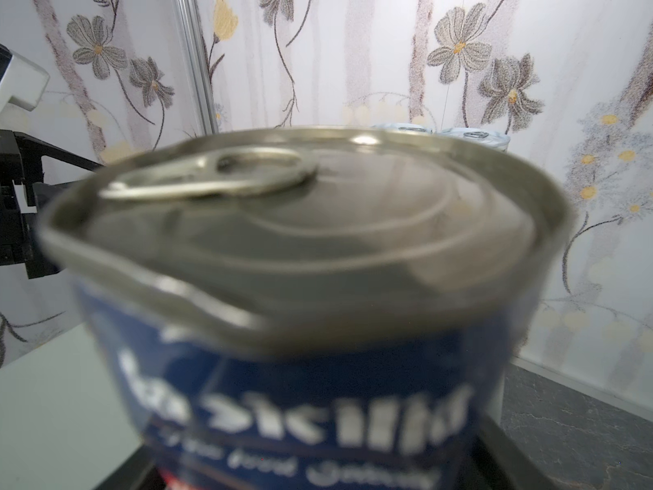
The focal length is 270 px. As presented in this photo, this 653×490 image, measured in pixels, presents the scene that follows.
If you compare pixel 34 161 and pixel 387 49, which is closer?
pixel 34 161

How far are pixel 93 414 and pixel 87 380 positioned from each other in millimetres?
20

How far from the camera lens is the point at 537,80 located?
403 mm

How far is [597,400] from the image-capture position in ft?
1.60

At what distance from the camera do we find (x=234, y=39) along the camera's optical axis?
0.62 meters

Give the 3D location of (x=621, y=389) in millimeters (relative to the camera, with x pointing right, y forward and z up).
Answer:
(535, 508, -245)

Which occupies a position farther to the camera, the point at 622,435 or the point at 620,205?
the point at 622,435

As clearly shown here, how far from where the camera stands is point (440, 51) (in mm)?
448

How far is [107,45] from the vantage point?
1.777 feet

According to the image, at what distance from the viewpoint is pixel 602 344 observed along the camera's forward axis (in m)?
0.50

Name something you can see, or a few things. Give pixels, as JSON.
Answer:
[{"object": "taller dark-blue tomato can", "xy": [306, 297]}]

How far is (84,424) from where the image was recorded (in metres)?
0.12

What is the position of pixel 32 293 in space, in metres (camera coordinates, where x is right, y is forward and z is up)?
(-0.579, 0.548, -0.089)

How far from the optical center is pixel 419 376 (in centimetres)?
6.7

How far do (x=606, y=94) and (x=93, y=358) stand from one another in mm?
607

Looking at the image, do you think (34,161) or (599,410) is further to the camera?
(599,410)

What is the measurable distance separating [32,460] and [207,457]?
0.09m

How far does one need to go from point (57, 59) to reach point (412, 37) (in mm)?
634
